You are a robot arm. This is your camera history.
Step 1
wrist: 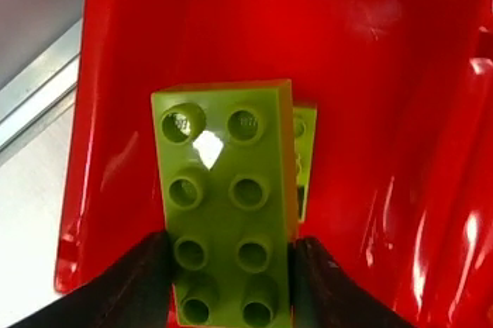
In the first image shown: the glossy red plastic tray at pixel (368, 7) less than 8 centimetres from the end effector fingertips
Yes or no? no
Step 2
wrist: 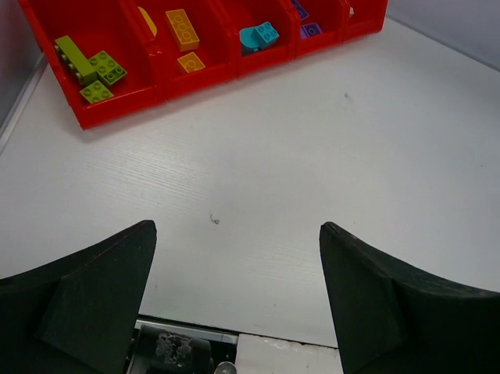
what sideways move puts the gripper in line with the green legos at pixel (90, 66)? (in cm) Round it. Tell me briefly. Approximately 21 centimetres left.
